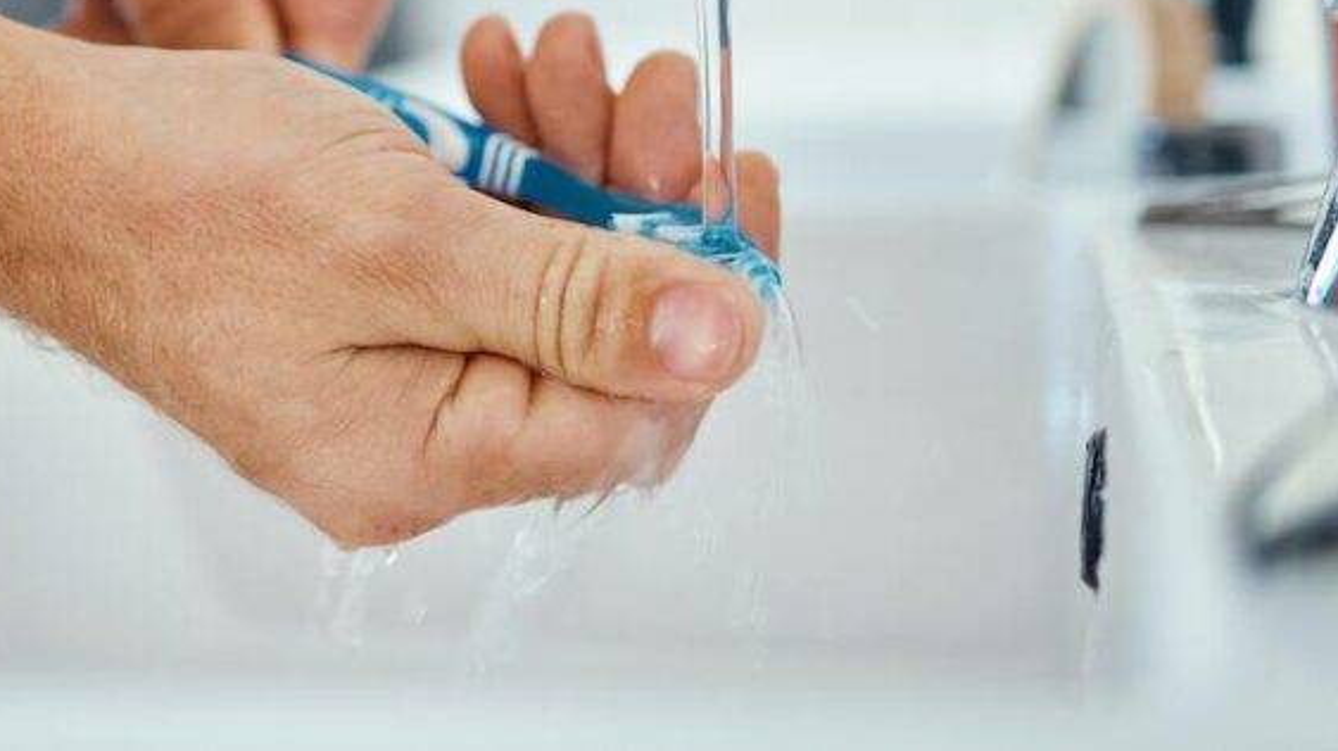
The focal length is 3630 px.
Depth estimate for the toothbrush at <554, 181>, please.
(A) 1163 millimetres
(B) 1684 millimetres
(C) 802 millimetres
(C) 802 millimetres
